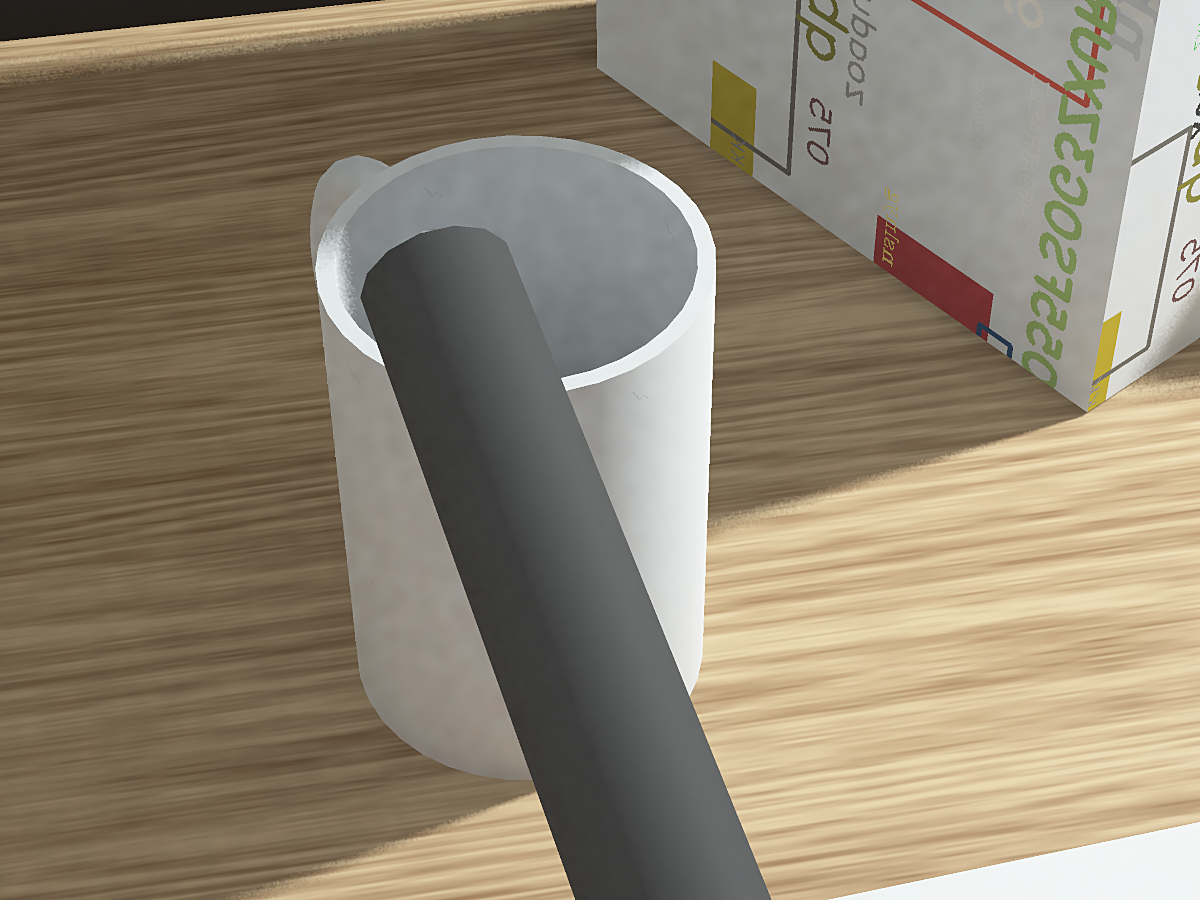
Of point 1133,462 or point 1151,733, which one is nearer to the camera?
point 1151,733

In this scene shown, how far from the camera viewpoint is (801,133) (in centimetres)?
56.5

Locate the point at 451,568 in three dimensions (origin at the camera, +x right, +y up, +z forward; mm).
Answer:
(-25, -20, 428)

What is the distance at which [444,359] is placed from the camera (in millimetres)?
334

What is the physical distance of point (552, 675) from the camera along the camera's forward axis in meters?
0.31

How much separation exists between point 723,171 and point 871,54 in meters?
0.07

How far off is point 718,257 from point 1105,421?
0.10 m

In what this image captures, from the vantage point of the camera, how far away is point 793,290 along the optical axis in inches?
22.09

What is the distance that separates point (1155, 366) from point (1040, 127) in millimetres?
68

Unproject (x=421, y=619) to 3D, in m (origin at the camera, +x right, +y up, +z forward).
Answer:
(-0.031, -0.029, 0.442)

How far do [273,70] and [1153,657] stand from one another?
10.36 inches

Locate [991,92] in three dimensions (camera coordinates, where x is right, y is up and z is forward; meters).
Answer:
(0.078, 0.071, 0.508)

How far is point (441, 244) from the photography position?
343 mm

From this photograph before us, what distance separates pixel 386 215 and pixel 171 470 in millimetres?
107

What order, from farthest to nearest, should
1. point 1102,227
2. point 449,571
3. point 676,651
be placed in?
point 1102,227 > point 676,651 > point 449,571

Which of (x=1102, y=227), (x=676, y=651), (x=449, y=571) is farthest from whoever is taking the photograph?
(x=1102, y=227)

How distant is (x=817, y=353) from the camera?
546 mm

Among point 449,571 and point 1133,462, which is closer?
point 449,571

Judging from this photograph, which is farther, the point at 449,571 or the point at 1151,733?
the point at 1151,733

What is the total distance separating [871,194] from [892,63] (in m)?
0.04

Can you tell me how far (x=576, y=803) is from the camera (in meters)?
0.30

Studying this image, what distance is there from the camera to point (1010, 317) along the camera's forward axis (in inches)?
21.15

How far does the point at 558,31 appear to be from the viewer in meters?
0.63
